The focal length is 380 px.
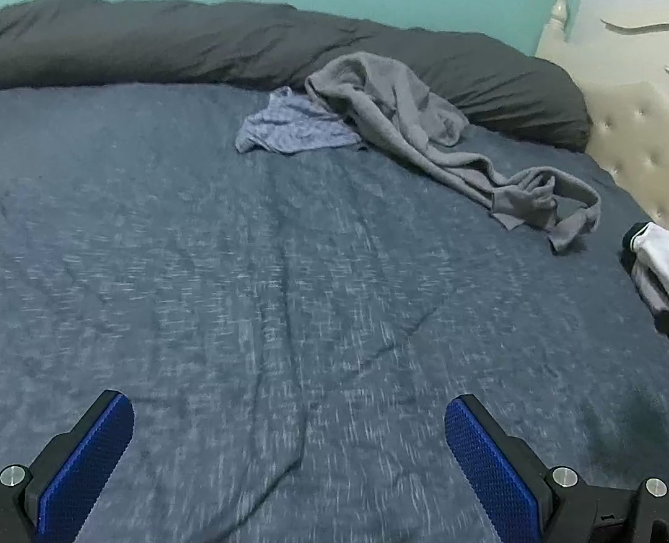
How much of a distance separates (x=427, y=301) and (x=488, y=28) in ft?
3.570

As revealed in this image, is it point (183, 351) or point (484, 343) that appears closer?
point (183, 351)

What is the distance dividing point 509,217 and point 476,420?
0.561 metres

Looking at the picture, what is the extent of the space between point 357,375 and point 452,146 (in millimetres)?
613

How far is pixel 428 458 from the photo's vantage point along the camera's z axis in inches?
10.82

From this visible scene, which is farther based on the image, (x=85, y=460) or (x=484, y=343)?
(x=484, y=343)

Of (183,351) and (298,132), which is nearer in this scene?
(183,351)

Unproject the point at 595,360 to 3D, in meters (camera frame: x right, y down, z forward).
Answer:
(0.333, 0.105, 0.397)

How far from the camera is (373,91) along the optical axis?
64.7cm

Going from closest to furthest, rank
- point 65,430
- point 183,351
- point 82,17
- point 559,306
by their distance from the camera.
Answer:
point 65,430 → point 183,351 → point 559,306 → point 82,17

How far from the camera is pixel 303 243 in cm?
42.4

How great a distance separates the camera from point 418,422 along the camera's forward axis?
297 millimetres

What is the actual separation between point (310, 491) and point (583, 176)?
3.175 ft

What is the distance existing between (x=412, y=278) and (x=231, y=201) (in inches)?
9.09

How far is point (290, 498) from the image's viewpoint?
23.1 cm

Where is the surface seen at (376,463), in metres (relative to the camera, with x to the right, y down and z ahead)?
(0.034, 0.143, 0.264)

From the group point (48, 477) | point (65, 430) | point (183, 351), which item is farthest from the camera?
point (183, 351)

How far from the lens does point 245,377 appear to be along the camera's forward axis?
0.945 feet

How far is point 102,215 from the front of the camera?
0.379 meters

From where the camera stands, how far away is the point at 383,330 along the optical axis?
0.358m

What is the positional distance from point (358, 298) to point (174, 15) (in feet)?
2.482

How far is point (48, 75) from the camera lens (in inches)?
23.27

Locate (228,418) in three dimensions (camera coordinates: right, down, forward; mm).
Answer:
(-76, 108, 261)
